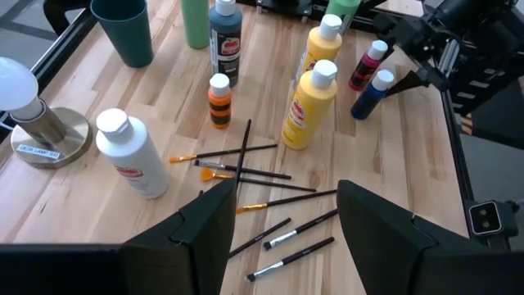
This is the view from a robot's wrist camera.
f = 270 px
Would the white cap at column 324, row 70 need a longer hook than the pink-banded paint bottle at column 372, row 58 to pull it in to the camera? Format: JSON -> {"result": "no"}
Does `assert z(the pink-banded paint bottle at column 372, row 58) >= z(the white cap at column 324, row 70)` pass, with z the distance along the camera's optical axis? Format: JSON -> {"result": "yes"}
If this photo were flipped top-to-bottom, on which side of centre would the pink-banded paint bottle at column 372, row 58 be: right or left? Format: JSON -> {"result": "right"}
